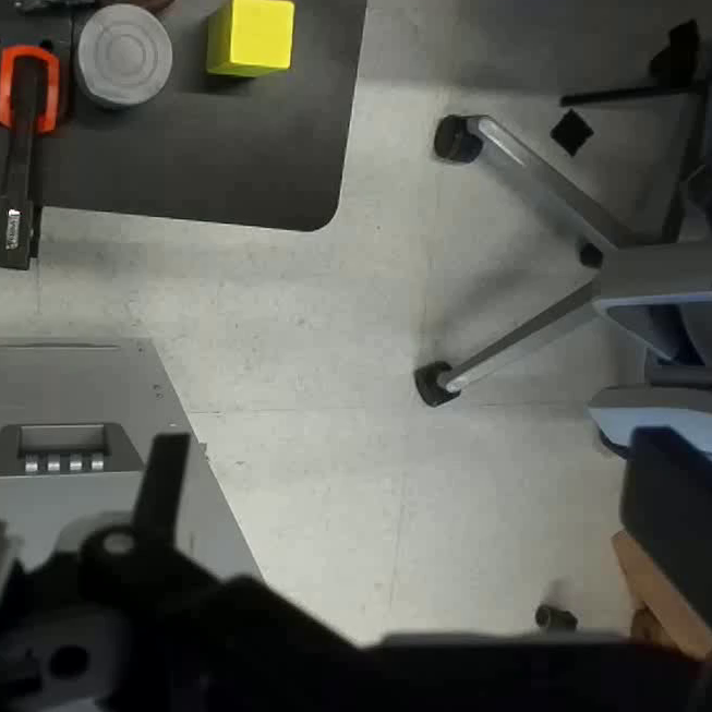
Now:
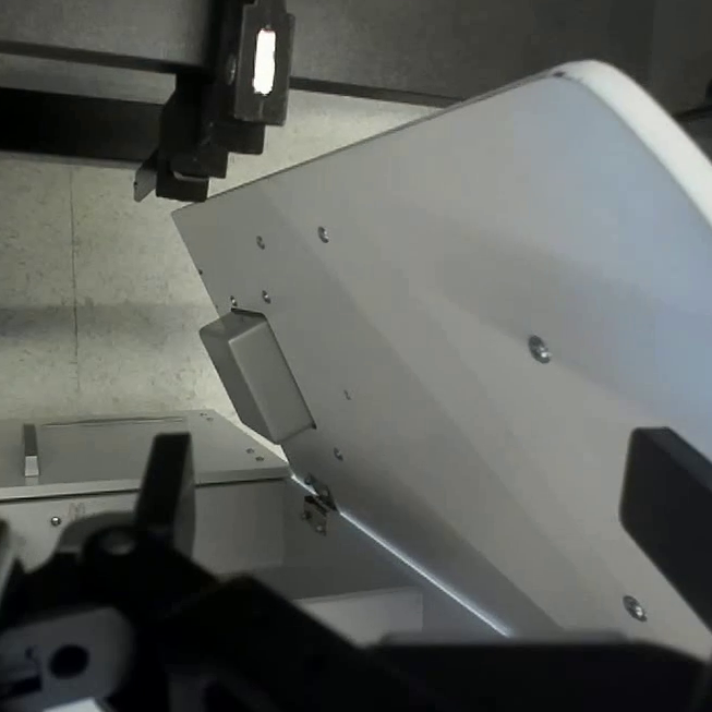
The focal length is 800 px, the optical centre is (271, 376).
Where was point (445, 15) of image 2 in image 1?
[182, 159]
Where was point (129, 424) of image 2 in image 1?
[71, 351]
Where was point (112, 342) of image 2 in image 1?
[70, 274]
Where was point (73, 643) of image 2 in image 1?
on the gripper
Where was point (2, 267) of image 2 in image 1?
out of view
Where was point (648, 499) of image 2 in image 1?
on the gripper
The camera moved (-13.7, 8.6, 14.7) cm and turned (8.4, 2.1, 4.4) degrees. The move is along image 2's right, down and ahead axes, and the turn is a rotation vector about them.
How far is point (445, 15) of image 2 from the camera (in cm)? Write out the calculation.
Match in image 1: (182, 159)
Lens distortion: small
Without the rotation = (182, 159) rotated by (-8.4, -2.1, -4.4) degrees = (143, 288)
Disparity in x = 143 - 445 = -302 px
Pixels from centre = 143 - 271 = -128 px
Depth = (focal length · move right - pixels from centre · move ahead) / disparity = (800 · (-13.7) - (-128) · 14.7) / (-302) = (-10960 - (-1881.6)) / (-302) = -9078.4 / (-302) = 30.1 cm
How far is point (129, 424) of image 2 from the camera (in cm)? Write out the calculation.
Match in image 1: (71, 351)
Lens distortion: small
Without the rotation = (71, 351) rotated by (-8.4, -2.1, -4.4) degrees = (41, 486)
Disparity in x = 41 - 129 = -88 px
Pixels from centre = 41 - 271 = -230 px
Depth = (focal length · move right - pixels from centre · move ahead) / disparity = (800 · (-13.7) - (-230) · 14.7) / (-88) = (-10960 - (-3381)) / (-88) = -7579 / (-88) = 86.1 cm
